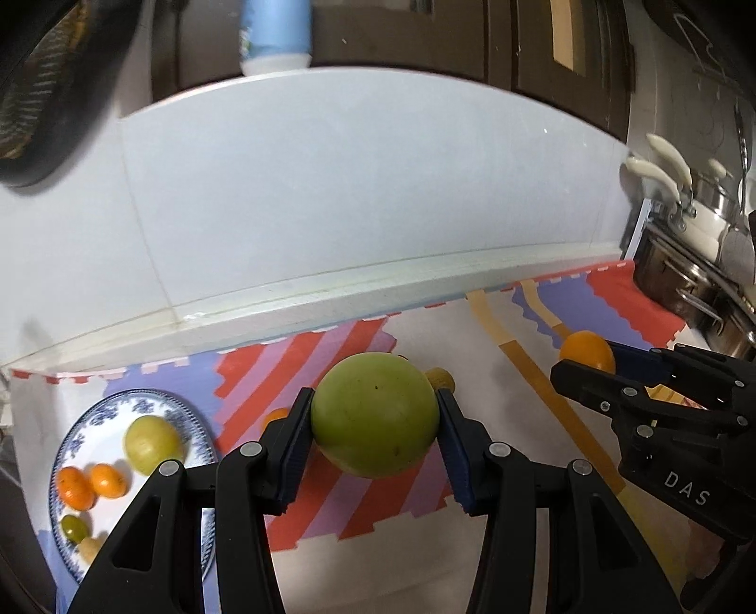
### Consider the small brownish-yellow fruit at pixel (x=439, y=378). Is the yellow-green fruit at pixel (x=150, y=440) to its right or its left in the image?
Left

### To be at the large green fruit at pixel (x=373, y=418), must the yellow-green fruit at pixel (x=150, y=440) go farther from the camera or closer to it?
Closer

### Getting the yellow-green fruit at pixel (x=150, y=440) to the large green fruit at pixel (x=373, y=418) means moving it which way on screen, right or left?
Right

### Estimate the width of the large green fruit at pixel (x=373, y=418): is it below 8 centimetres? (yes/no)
Yes

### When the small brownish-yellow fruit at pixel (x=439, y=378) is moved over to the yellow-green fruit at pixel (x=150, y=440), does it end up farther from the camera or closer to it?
Closer

